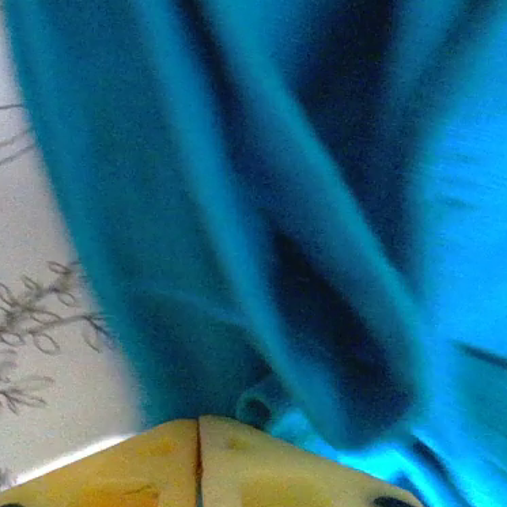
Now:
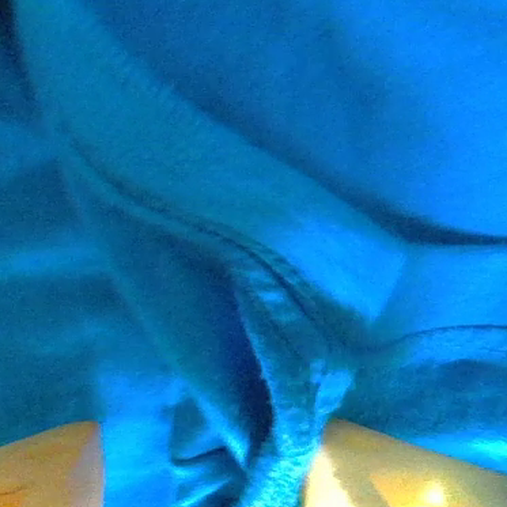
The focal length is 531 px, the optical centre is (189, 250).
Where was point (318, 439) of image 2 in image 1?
moved
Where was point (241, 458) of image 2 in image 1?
out of view
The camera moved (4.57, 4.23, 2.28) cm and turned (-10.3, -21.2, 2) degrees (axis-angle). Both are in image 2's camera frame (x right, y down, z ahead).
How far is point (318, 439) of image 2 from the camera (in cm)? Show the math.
Match in image 1: it moved, so can't triangulate
Estimated depth: about 8.2 cm
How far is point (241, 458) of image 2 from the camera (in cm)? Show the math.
Match in image 1: out of view, so can't triangulate
Estimated depth: about 9.7 cm
